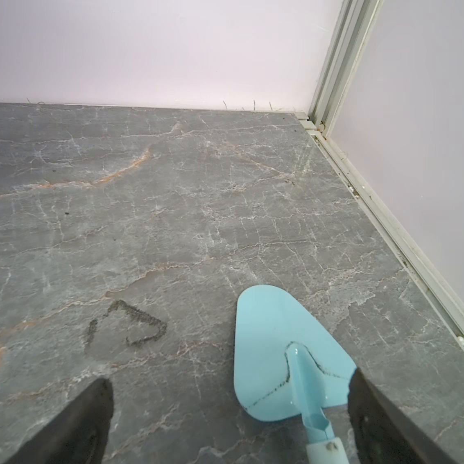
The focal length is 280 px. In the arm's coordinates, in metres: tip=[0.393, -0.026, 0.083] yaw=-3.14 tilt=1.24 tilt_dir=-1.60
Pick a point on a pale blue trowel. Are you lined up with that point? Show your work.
Pale blue trowel: at (295, 367)
Going straight down, the gripper lands at: (214, 440)
Error right in the picture: about 0.043 m
Error up in the picture: about 0.028 m
Picture right, in the arm's axes = (cos(yaw), sin(yaw)) = (cos(-3.14), sin(-3.14)) = (-1.000, -0.002)
Picture up, in the arm's axes = (-sin(yaw), cos(yaw)) = (0.002, -1.000)
Move = error right * picture right + error up * picture up = 0.043 * (-1.000, -0.002) + 0.028 * (0.002, -1.000) = (-0.043, -0.028) m
Target = tip + move = (0.393, -0.026) + (-0.043, -0.028) = (0.350, -0.054) m
Length of the move = sqrt((-0.043)^2 + (-0.028)^2) = 0.051 m
Lined up (within 0.02 m)? 0.051 >= 0.02, so no
